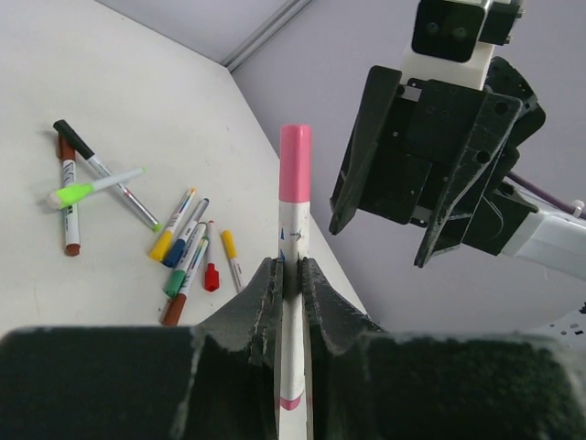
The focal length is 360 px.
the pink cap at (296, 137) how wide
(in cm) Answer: about 1.2 centimetres
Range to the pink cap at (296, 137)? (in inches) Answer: about 5.3 inches
